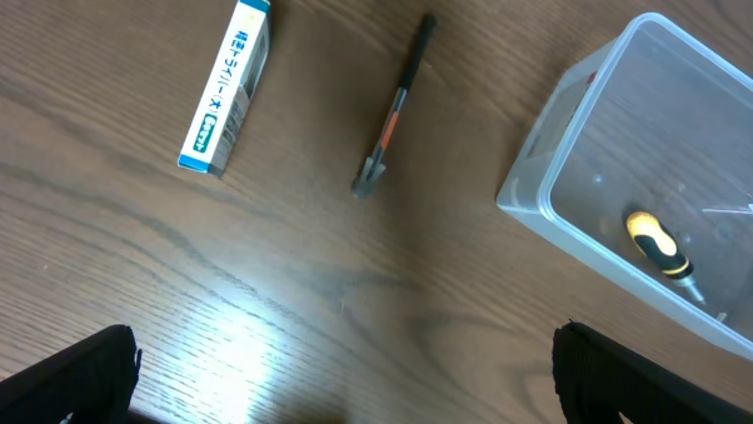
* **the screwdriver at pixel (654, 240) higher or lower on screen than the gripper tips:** Higher.
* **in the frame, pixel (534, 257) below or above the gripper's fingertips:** Above.
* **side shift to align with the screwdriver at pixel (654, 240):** Right by 28.8 cm.
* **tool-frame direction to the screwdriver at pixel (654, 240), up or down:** Down.
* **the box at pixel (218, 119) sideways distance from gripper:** Left by 9.6 cm.
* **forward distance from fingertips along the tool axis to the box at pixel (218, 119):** 20.9 cm.
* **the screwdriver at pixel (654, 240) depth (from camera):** 38.7 cm.
